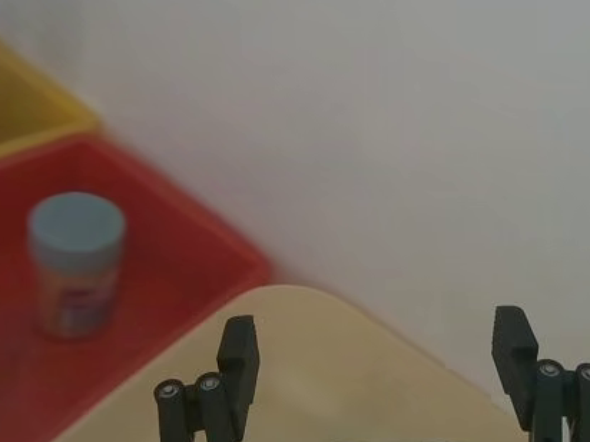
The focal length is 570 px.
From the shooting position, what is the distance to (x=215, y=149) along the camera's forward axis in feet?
1.245

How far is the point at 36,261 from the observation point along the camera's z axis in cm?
32.3

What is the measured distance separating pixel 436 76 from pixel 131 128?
236 mm

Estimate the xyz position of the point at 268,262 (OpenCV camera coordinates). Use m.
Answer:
(-0.016, 0.026, 0.366)

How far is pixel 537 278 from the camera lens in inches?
11.18

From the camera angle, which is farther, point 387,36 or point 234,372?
point 387,36

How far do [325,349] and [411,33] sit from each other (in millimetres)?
196

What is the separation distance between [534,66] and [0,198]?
1.072 ft

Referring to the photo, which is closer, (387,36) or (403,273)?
(387,36)

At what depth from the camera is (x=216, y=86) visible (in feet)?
1.176

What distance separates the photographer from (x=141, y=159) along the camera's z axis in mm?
424

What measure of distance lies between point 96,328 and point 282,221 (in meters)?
0.133

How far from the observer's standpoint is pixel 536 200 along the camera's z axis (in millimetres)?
268

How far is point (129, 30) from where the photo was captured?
38.3cm

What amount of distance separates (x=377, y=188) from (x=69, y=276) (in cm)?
17.8

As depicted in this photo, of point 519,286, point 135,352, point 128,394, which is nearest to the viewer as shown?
point 128,394

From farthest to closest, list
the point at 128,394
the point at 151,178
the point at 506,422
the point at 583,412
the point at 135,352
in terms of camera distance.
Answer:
the point at 151,178 → the point at 135,352 → the point at 506,422 → the point at 128,394 → the point at 583,412

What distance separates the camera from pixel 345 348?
0.349 metres

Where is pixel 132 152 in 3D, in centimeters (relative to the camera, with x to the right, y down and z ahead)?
(-11.8, -5.1, 42.7)

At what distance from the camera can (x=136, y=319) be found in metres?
0.381

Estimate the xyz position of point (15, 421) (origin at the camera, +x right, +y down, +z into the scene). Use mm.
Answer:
(-148, 106, 316)

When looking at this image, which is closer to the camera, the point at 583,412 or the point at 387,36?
the point at 583,412

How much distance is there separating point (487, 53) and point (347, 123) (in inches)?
3.51
